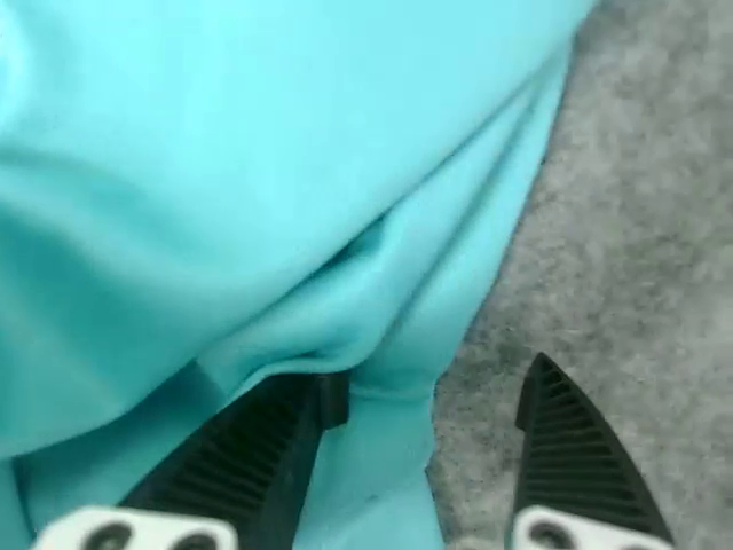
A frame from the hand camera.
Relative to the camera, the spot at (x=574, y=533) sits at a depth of 2.9 in.
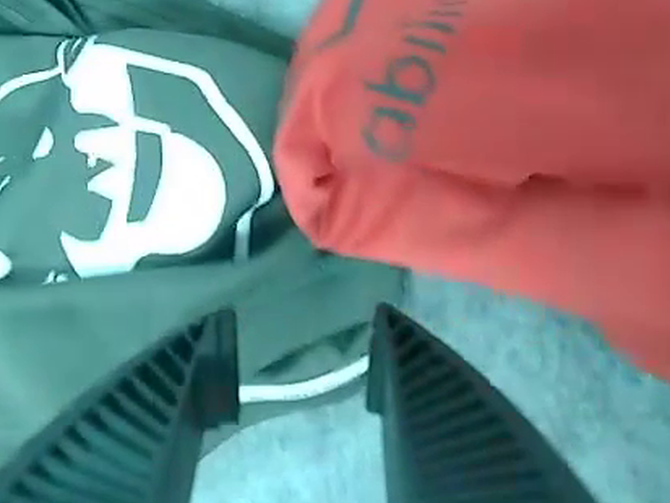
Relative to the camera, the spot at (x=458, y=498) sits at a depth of 3.5 in.
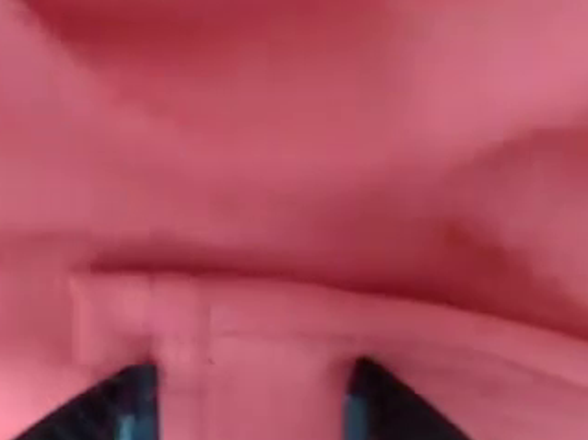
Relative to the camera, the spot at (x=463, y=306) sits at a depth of 4.9 in.
